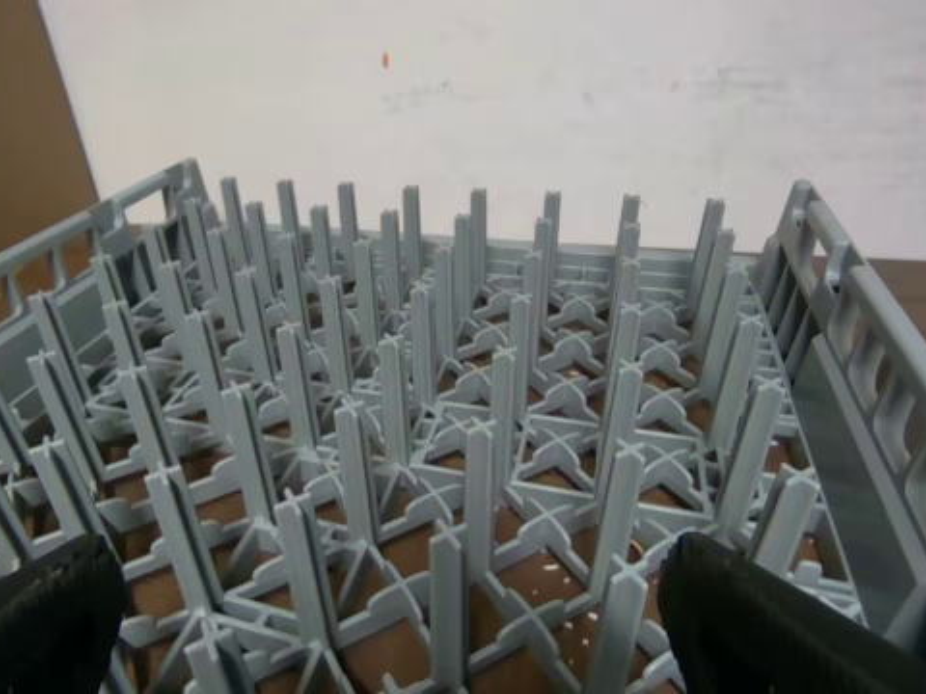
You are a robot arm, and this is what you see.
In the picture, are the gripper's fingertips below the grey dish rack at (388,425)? Yes.
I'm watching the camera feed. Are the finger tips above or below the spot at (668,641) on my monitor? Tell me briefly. The finger tips appear above the spot at (668,641) in the camera image.
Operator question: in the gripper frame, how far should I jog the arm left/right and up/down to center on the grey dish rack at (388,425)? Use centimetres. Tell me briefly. The gripper should go 0.3 cm right and 9.9 cm down.
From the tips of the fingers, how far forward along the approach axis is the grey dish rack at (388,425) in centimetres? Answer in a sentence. Counting only the direction the gripper points, the grey dish rack at (388,425) is ahead of the jaw tips by 19.2 cm.
